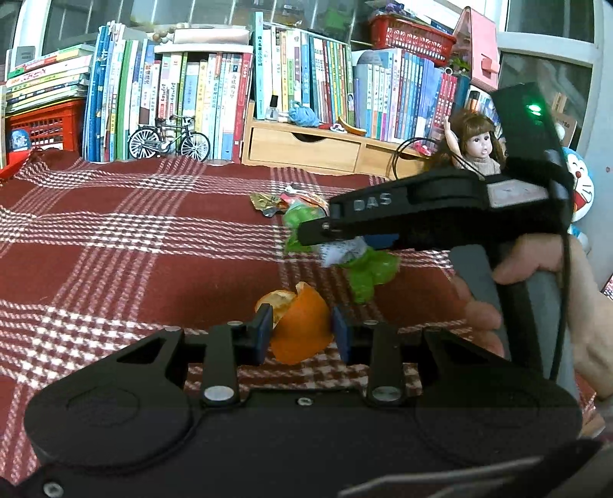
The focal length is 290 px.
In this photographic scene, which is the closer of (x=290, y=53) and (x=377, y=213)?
(x=377, y=213)

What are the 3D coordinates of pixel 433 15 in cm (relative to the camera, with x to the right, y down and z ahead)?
(37.3, -66.5, 57.5)

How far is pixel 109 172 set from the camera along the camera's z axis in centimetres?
39.7

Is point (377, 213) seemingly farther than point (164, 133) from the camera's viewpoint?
No

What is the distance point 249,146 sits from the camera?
1.809 feet

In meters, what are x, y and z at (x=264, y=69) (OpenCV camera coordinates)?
(-0.084, -0.359, 0.515)

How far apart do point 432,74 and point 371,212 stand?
63.1cm

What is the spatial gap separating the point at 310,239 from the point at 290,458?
0.543 ft

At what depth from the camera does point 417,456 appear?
0.128ft

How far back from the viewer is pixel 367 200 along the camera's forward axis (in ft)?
0.51

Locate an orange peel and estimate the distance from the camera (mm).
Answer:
[301,328], 133 mm

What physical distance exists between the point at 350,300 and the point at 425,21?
2.249 ft

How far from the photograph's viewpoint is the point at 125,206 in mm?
311

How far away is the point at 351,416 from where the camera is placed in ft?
0.17

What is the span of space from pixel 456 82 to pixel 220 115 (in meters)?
0.57

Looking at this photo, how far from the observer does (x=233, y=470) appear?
1.46 inches

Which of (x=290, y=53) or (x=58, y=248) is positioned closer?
(x=58, y=248)

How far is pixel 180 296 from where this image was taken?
213 mm
